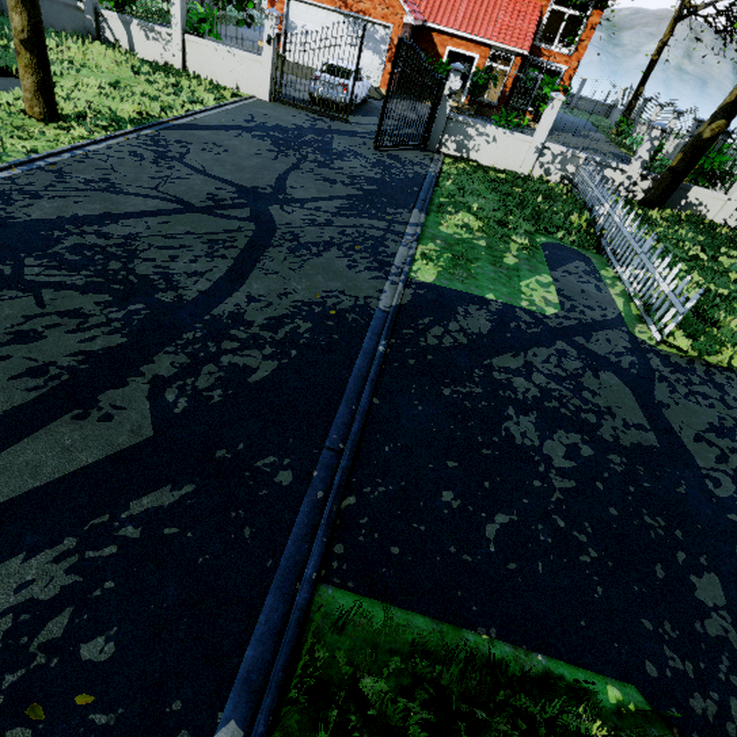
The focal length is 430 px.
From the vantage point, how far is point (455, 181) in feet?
41.5

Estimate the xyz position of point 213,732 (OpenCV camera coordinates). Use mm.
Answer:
(-946, 2204, 2740)

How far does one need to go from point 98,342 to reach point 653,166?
2788 cm

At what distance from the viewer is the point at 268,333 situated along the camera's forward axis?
556cm

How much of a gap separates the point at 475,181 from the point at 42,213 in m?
11.1

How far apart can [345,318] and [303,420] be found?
6.73 feet

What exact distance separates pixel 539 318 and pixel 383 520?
487 cm

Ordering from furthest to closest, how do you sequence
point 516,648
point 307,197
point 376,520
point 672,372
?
point 307,197 > point 672,372 > point 376,520 > point 516,648

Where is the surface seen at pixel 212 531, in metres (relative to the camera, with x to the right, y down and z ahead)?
(-1.28, 1.32, 3.58)

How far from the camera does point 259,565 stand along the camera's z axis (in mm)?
3497

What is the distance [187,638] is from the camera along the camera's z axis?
9.93 feet

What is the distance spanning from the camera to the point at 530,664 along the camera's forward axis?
3.38m

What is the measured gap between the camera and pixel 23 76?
8.20 metres

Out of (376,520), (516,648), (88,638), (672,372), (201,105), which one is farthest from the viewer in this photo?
(201,105)

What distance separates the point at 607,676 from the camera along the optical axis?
11.3ft

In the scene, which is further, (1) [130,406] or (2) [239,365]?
(2) [239,365]

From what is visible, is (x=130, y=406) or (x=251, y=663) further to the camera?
(x=130, y=406)

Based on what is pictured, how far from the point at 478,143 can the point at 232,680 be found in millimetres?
15992

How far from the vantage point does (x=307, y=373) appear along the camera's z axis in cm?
519

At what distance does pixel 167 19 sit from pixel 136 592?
31244mm

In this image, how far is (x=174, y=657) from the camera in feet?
9.62

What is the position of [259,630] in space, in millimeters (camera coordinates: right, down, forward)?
(-780, 1860, 3184)

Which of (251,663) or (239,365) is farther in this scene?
(239,365)
